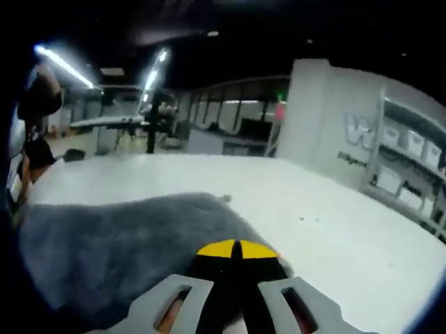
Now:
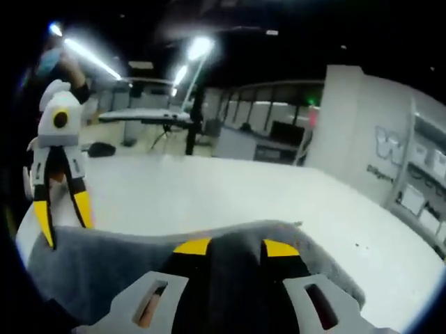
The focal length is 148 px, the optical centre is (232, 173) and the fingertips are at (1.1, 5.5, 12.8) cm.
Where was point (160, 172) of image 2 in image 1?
[125, 171]
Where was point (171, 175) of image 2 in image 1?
[134, 173]
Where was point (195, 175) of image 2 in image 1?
[156, 172]
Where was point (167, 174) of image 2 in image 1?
[131, 172]
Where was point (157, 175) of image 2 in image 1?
[122, 173]
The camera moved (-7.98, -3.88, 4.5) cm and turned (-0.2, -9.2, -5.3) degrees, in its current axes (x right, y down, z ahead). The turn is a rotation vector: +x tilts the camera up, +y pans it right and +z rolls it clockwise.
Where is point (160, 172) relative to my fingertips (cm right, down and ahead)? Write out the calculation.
Match in image 1: (125, 171)
Lens distortion: too large to triangulate
Estimated depth ~ 30.5 cm
Right of the camera ~ -16.1 cm
Down from the camera ~ -0.4 cm
From the fingertips = (right, down, depth) - fingertips = (-16.1, -0.4, 30.5) - (1.1, 5.5, 12.8) = (-17.2, -5.9, 17.7) cm
Between the fingers? no
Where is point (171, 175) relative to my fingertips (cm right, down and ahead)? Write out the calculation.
Match in image 1: (134, 173)
Lens distortion: too large to triangulate
Estimated depth ~ 30.6 cm
Right of the camera ~ -13.5 cm
Down from the camera ~ 0.3 cm
From the fingertips = (right, down, depth) - fingertips = (-13.5, 0.3, 30.6) - (1.1, 5.5, 12.8) = (-14.6, -5.2, 17.8) cm
Between the fingers? no
